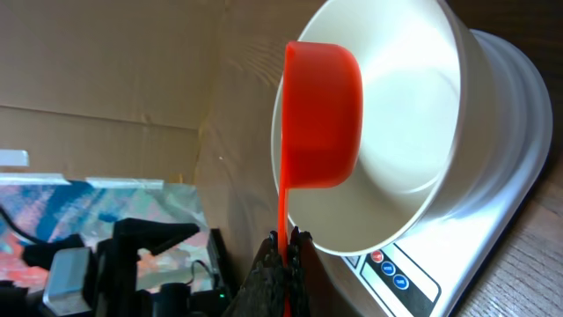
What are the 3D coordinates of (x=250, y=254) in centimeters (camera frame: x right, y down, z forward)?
(-5.3, 18.0, 52.9)

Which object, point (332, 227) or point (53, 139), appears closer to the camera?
point (332, 227)

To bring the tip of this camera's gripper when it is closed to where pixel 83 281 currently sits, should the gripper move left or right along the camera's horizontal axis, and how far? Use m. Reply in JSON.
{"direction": "left", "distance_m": 0.153}

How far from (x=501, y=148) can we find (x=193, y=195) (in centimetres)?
104.1

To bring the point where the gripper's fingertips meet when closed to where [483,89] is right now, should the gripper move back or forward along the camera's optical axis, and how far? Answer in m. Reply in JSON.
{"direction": "forward", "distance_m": 0.025}

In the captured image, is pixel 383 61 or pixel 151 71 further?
pixel 151 71

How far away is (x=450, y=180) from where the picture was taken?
0.386 feet

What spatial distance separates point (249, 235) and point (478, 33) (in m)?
0.461

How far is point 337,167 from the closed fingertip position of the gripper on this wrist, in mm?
38

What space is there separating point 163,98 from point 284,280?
2.991 feet

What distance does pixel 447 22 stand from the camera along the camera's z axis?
0.114m

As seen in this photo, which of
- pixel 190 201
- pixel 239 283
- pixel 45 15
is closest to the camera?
pixel 239 283

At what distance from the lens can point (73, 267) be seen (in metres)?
0.226

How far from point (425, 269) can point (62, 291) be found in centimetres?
26.9

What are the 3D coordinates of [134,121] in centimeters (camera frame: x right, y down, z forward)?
(-44.7, -11.1, 87.9)

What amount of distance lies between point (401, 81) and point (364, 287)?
19.6 centimetres

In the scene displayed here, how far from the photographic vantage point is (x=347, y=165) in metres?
0.103

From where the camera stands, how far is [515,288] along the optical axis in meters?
0.173

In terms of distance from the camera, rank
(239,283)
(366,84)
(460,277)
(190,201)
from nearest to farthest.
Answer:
(460,277) → (366,84) → (239,283) → (190,201)

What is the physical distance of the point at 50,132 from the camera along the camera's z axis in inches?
32.04

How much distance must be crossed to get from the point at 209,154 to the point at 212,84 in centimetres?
22.2

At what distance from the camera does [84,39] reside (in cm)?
74.6

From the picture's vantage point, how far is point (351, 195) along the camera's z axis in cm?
23.5

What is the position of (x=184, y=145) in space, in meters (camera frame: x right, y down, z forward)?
(-0.322, -0.038, 0.972)

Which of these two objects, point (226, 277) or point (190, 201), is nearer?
point (226, 277)

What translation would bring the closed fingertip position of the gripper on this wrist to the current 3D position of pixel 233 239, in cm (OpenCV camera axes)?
(-9.7, 14.4, 52.1)

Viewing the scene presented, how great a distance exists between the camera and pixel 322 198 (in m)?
0.234
